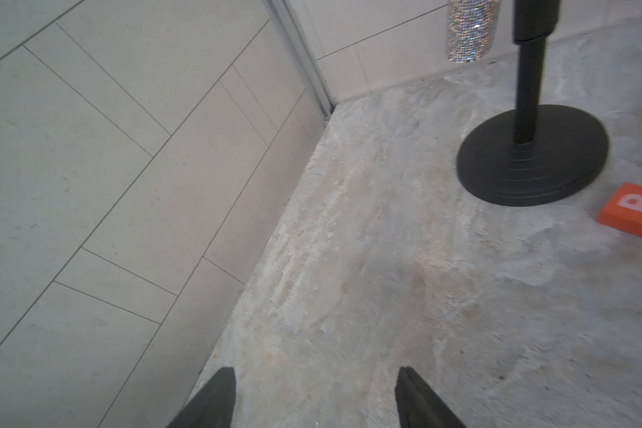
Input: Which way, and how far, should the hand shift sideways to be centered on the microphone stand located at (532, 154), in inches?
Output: Right by 8.2 in
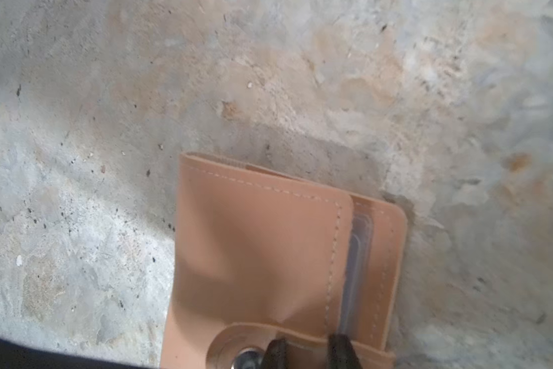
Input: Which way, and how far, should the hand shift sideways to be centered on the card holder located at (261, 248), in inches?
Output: Left by 0.7 in
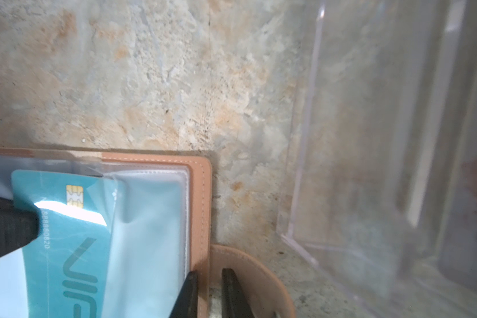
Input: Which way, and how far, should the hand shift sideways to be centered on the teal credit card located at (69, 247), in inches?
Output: Left by 3.0 in
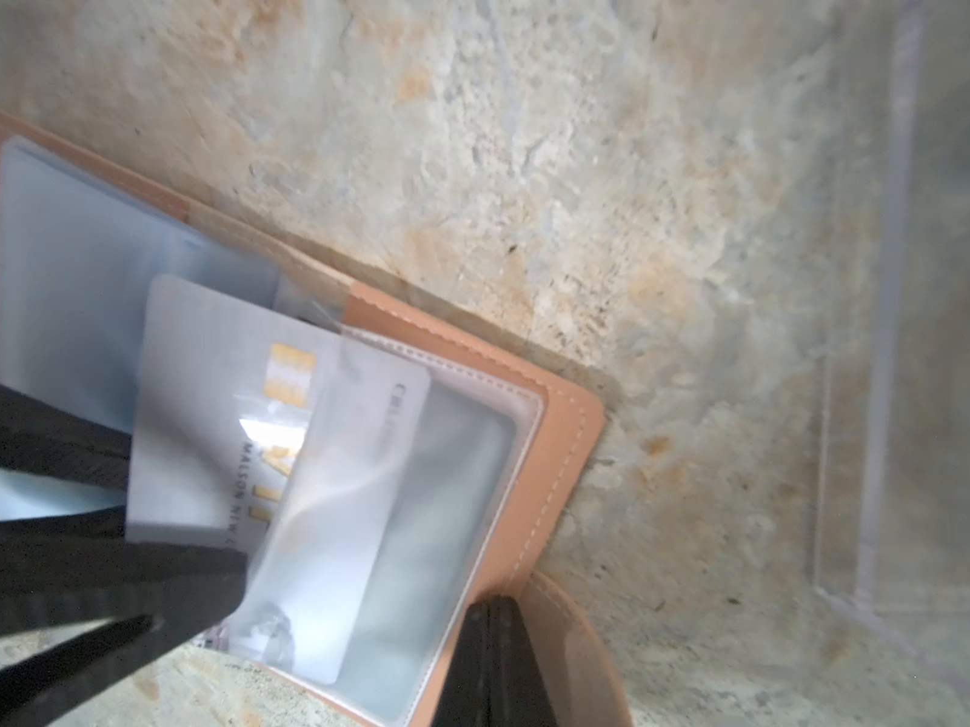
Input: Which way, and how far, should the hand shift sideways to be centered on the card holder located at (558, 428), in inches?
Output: Right by 0.5 in
